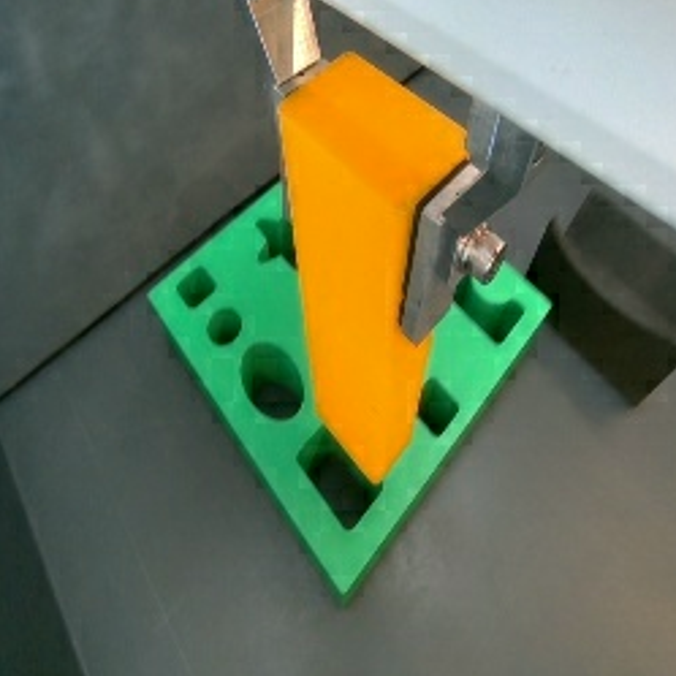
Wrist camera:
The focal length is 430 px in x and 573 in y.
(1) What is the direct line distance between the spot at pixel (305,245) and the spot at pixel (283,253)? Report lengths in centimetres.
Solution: 23.8
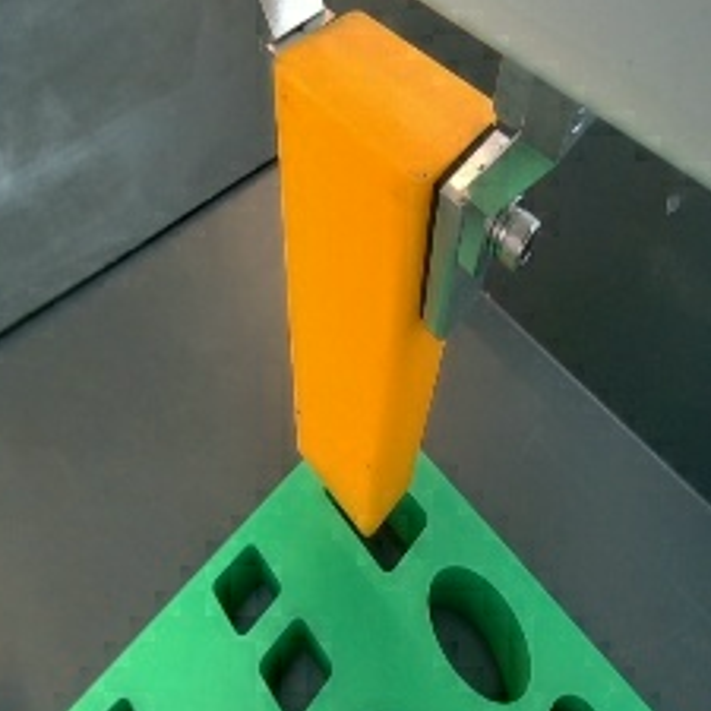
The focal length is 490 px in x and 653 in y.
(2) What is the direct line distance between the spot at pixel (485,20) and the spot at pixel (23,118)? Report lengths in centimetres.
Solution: 42.6
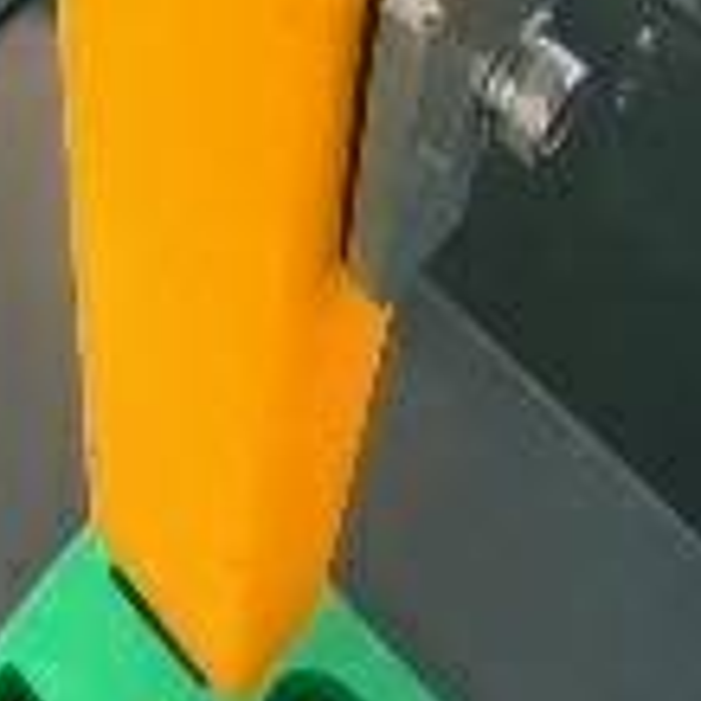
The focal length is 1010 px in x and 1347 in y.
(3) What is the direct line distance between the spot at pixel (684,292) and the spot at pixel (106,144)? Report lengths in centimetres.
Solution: 32.6
